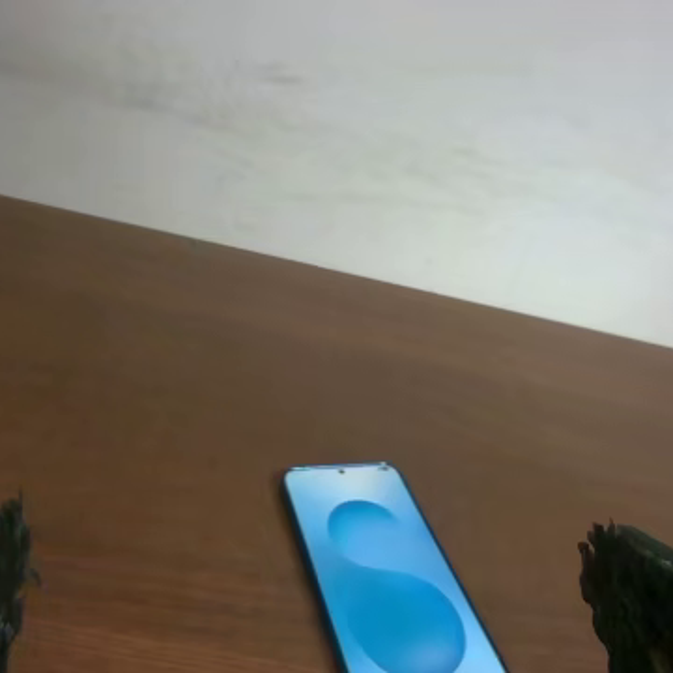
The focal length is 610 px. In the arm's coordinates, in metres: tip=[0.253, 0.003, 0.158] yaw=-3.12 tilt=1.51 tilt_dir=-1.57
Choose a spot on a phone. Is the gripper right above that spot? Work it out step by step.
Phone: at (406, 629)
Where the gripper would land: below the picture
Error right in the picture ≈ 0.078 m
Error up in the picture ≈ 0.110 m
Picture right, in the arm's axes = (cos(yaw), sin(yaw)) = (cos(-3.12), sin(-3.12)) = (-1.000, -0.022)
Picture up, in the arm's axes = (-sin(yaw), cos(yaw)) = (0.022, -1.000)
Move = error right · picture right + error up · picture up = 0.078 · (-1.000, -0.022) + 0.110 · (0.022, -1.000) = (-0.076, -0.112) m
Goal = tip + move = (0.253, 0.003) + (-0.076, -0.112) = (0.177, -0.109) m
Distance to move = √((-0.076)² + (-0.112)²) = 0.135 m
Lined up (within 0.02 m)? 0.135 ≥ 0.02, so no
